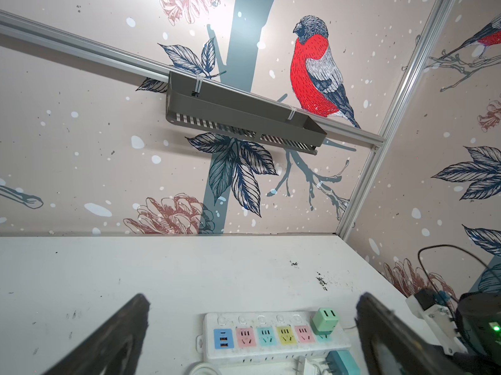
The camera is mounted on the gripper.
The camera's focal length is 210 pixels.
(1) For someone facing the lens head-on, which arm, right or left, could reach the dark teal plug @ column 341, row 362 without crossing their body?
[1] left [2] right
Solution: 1
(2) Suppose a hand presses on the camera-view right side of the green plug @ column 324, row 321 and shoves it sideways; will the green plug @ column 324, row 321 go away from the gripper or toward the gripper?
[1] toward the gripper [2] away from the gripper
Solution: 1
